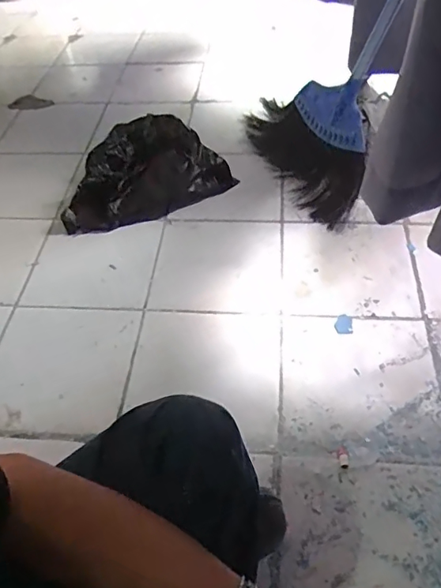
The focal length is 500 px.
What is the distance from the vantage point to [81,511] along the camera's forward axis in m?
0.326

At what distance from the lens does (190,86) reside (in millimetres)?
1231

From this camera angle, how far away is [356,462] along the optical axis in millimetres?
569

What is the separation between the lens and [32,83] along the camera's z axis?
1403 mm

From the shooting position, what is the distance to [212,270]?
0.803 meters

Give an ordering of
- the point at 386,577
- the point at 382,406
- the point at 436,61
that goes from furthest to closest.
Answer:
the point at 382,406 > the point at 386,577 > the point at 436,61

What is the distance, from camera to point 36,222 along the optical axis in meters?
0.877

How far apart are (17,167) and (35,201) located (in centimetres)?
15.1

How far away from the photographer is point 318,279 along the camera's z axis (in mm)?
770

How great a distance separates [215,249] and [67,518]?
561 mm

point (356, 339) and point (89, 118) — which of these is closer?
point (356, 339)

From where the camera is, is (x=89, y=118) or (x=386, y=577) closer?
(x=386, y=577)

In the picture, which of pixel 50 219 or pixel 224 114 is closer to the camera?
pixel 50 219

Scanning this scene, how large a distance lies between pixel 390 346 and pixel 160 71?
3.264ft

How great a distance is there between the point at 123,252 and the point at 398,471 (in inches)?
20.58

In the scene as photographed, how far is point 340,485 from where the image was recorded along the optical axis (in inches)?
21.69

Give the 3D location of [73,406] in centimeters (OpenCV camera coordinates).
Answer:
(-18.7, 14.4, 63.0)

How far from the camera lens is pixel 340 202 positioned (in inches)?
33.70

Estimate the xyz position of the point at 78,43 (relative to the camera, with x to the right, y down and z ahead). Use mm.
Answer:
(-402, -710, 1401)

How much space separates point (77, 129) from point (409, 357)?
82.9cm

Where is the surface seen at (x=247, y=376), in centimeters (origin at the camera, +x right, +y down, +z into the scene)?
(3.5, 10.7, 64.2)

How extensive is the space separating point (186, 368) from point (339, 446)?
0.211 m

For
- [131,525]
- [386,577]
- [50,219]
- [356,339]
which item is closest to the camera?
[131,525]
